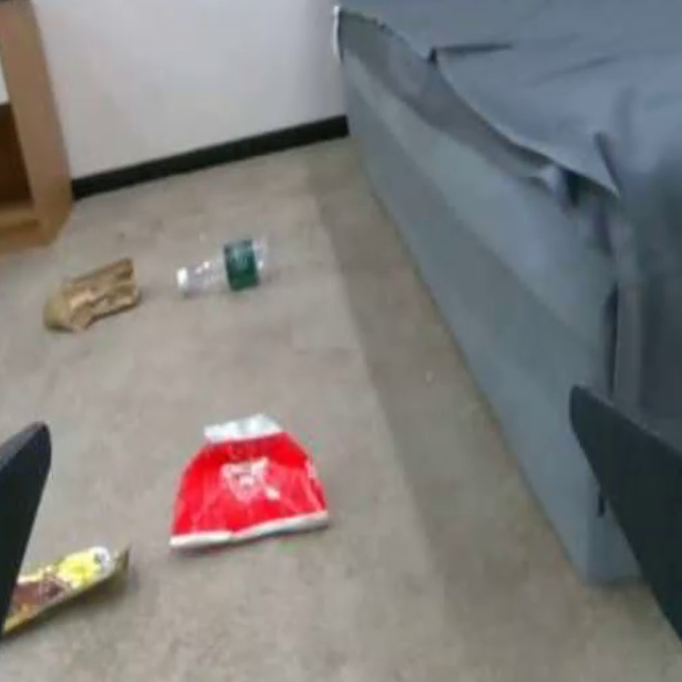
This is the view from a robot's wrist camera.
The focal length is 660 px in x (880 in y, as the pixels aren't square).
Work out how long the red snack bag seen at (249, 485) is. 148 mm
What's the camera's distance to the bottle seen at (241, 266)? 1189 mm
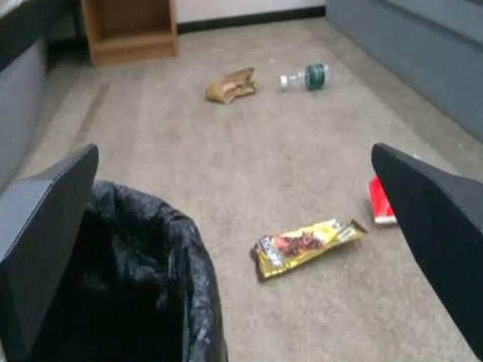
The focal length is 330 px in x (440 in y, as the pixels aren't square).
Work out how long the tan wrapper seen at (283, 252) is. 203 mm
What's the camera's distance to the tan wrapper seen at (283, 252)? 610 mm
